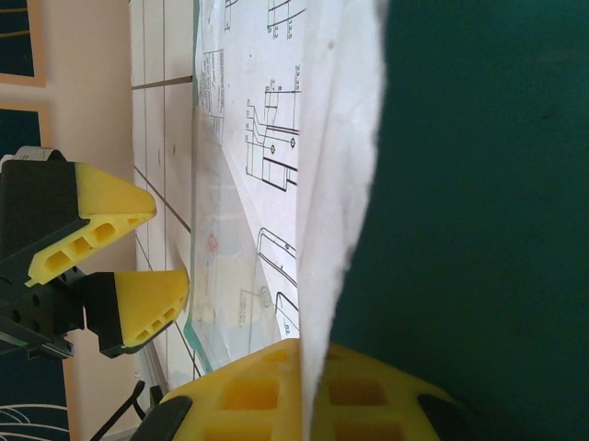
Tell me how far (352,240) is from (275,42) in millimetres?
77

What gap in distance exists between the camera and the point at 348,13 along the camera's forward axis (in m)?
0.09

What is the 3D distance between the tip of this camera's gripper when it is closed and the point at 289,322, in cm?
3.9

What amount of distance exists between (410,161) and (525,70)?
2.7 cm

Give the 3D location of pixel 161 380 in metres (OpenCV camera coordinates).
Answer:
(-0.147, 0.173, 0.400)

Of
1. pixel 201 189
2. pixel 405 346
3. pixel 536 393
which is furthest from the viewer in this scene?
pixel 201 189

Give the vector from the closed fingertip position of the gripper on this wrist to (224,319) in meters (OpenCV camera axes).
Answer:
(-0.040, 0.017, 0.105)

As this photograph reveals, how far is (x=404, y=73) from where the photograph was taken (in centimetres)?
8.0

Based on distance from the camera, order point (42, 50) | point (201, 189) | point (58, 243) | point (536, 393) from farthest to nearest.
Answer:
point (42, 50), point (201, 189), point (58, 243), point (536, 393)

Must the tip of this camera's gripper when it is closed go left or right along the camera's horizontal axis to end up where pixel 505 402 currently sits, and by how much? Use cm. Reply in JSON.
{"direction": "right", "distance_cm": 3.6}

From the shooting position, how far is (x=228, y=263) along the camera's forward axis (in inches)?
7.29

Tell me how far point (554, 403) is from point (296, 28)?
0.12m

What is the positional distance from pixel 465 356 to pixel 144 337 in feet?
0.79

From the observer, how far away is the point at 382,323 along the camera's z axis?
0.297ft

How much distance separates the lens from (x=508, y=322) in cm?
6.3

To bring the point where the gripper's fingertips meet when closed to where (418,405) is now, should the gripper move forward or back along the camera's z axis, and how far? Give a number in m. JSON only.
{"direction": "back", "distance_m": 0.034}

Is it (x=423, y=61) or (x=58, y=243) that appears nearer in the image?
(x=423, y=61)

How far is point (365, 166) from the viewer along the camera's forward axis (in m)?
0.09

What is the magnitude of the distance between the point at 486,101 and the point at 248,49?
11.0cm

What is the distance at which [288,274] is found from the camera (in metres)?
0.13

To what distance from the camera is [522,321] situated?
61mm

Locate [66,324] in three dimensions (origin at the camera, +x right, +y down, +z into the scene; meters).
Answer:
(-0.144, 0.064, 0.228)

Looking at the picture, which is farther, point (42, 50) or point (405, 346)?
point (42, 50)

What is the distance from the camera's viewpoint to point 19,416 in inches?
22.56

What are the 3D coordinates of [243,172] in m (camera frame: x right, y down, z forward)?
(-0.022, -0.023, 0.160)

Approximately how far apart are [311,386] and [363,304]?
0.03 metres

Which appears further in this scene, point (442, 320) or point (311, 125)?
point (311, 125)
